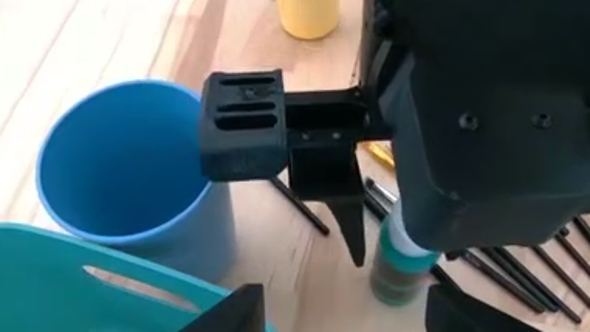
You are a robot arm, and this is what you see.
Question: Say right or left: where is the blue cup near 121,165 relative to the gripper jaws in the photo?
Answer: left

Question: The teal bin near 22,329: which way does the blue cup near 121,165 have to move to get there, right or left?
Answer: left

Question: In the image, going from the teal bin near 22,329 to the blue cup near 121,165, is the direction up or down?
Answer: up

